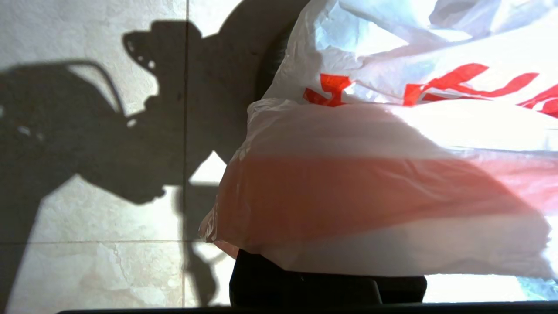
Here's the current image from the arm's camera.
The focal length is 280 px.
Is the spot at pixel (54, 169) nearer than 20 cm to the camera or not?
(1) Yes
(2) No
2
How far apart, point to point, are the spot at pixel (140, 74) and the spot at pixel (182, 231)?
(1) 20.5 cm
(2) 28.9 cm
1
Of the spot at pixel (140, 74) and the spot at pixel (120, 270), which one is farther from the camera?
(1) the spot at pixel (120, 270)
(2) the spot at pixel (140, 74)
1
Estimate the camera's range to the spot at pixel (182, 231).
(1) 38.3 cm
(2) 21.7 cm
1
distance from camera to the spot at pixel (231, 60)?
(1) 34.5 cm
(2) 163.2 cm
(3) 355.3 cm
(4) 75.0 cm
1
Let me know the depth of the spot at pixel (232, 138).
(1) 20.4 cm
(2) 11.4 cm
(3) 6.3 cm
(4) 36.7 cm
4
